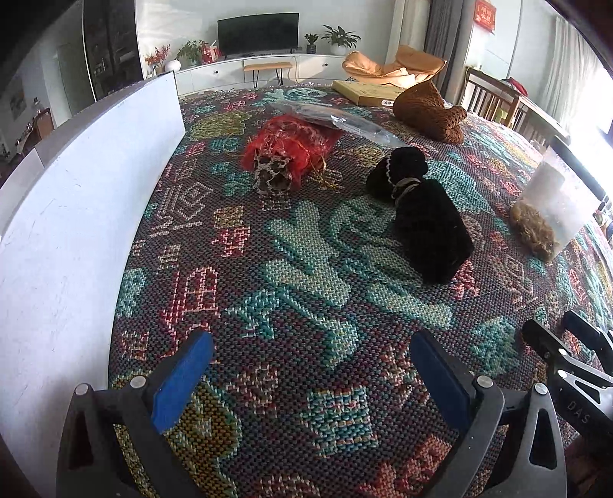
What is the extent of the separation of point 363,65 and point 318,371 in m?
2.26

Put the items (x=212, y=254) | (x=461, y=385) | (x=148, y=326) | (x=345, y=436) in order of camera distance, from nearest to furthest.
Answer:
(x=461, y=385)
(x=345, y=436)
(x=148, y=326)
(x=212, y=254)

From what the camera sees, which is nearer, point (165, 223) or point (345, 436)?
point (345, 436)

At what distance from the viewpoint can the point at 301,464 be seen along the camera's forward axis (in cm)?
8.3

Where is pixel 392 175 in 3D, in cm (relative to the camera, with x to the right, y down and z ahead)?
(6.3, -6.6, 16.2)

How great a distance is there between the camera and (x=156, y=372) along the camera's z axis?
0.07 metres

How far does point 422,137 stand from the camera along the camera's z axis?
0.28 metres

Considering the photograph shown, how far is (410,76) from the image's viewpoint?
1279 millimetres

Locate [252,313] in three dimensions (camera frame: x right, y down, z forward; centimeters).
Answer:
(-3.2, 2.9, 12.9)

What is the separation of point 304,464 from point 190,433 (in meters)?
0.06

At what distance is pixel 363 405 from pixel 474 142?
1.447ft

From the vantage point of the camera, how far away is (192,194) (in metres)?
0.18

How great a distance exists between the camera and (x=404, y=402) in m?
0.10

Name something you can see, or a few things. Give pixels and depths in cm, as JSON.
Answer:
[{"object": "black velvet pouch", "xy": [422, 218], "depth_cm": 14.4}]

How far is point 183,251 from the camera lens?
151 millimetres

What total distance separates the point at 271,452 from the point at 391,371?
0.08 metres

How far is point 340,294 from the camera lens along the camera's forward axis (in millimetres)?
139

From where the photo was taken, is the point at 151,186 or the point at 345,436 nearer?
the point at 345,436
